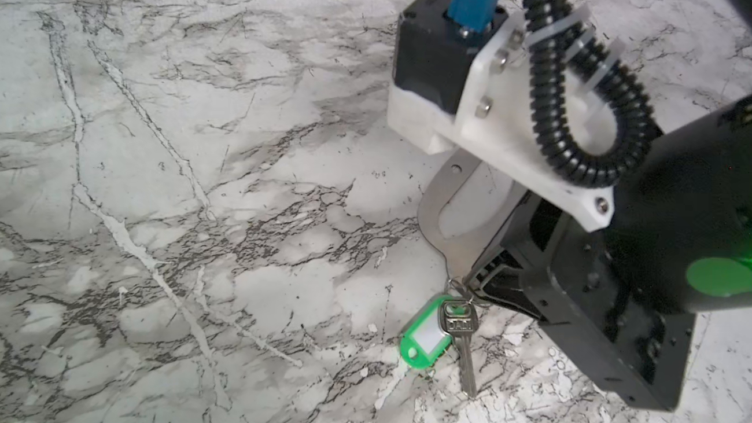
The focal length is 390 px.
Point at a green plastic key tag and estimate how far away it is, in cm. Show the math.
Location: (424, 344)
Edge pixels: (414, 316), (447, 346)
Size in pixels = sqrt((447 - 414)^2 + (346 - 316)^2) = 45 px
Physical size ≈ 2.4 cm
Distance from the camera = focal length * physical size / size in pixels = 390 * 2.4 / 45 = 20.8 cm
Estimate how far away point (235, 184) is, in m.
0.252
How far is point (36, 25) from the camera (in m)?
0.281
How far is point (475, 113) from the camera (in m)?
0.134
